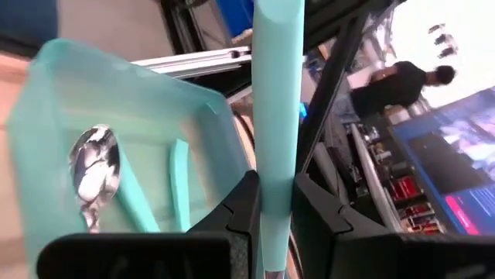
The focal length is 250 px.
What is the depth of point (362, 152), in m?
0.840
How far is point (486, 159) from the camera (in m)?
0.713
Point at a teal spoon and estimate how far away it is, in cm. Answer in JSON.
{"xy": [277, 101], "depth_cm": 7.9}
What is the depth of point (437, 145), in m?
0.852
